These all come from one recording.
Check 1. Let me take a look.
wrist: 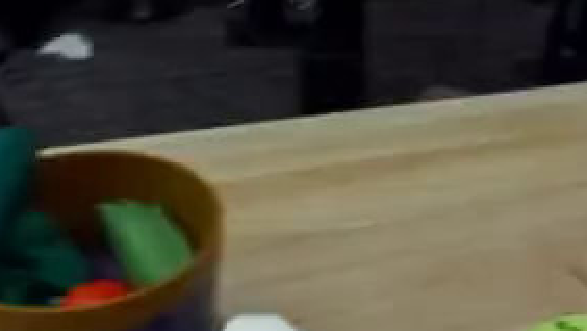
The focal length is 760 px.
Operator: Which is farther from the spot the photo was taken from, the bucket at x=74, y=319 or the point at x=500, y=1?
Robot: The point at x=500, y=1.
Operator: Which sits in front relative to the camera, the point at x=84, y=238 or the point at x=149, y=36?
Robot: The point at x=84, y=238.
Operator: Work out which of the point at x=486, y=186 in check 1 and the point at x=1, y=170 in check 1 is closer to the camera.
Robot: The point at x=1, y=170 in check 1.
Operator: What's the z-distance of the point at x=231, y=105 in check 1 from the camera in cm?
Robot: 273.9 cm.
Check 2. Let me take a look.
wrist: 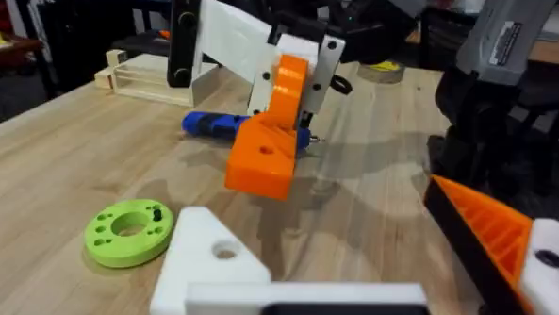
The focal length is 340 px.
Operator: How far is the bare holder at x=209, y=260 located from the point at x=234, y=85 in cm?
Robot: 67.5 cm.
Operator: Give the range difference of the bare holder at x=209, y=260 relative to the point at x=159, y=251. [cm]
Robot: -23.0 cm.
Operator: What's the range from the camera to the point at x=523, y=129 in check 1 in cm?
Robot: 70.6 cm.
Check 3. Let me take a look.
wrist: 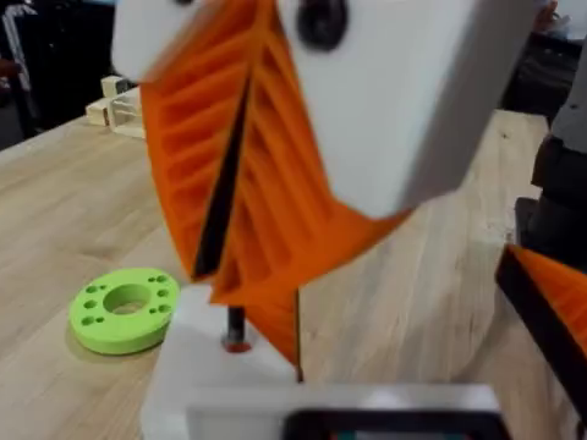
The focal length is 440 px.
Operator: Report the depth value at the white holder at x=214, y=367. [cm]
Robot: 12.1 cm.
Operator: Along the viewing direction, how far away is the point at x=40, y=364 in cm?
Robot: 33.7 cm.
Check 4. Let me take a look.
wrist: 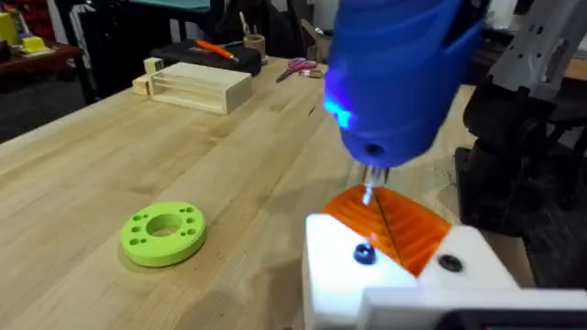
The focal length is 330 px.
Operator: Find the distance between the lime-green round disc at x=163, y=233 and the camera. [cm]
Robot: 38.1 cm.
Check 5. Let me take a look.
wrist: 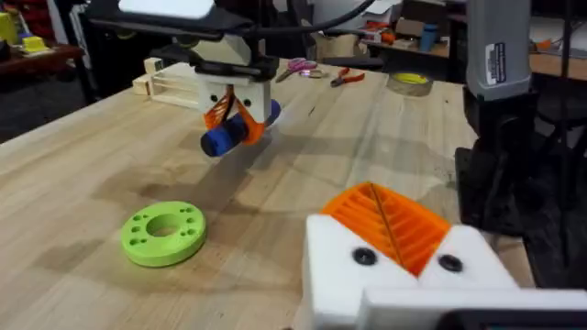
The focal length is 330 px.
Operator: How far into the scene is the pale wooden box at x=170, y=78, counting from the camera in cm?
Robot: 69.6 cm.
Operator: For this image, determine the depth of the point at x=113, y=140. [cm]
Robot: 56.2 cm.
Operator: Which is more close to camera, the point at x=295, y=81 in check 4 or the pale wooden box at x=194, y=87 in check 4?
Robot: The pale wooden box at x=194, y=87 in check 4.
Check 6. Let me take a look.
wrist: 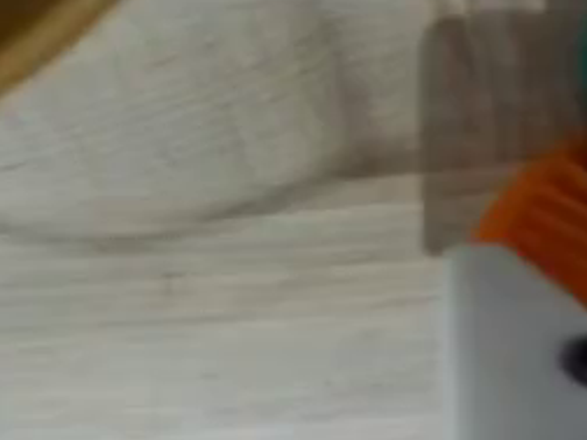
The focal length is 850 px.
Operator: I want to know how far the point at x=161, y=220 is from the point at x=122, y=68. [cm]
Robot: 3.7 cm.
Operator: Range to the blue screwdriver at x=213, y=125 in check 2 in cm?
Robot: 53.5 cm.
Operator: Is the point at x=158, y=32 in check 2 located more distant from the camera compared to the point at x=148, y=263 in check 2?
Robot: Yes.
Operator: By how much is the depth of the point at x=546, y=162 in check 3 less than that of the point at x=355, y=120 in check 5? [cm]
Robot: 24.5 cm.
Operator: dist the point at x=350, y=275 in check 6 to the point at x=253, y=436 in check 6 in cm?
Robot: 5.9 cm.
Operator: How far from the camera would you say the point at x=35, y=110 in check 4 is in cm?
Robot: 252.0 cm.
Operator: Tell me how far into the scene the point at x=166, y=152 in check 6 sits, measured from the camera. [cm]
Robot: 19.1 cm.
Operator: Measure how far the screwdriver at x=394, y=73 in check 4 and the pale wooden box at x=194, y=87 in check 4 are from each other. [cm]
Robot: 64.3 cm.
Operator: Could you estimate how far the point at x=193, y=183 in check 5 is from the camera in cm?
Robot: 46.9 cm.
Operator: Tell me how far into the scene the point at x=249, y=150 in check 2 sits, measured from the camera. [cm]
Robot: 20.3 cm.
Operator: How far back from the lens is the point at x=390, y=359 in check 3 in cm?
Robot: 35.3 cm.
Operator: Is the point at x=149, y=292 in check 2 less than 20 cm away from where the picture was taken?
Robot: No.
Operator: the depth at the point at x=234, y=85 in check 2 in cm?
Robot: 75.8 cm.
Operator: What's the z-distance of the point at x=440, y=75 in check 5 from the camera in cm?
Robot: 193.3 cm.
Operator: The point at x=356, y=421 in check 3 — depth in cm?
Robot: 9.5 cm.
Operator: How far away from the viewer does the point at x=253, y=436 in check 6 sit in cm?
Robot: 23.3 cm.
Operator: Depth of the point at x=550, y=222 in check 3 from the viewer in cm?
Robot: 44.8 cm.
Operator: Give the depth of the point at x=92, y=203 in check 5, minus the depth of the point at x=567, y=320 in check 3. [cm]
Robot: 29.9 cm.
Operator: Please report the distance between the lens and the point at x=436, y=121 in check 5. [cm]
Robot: 67.3 cm.
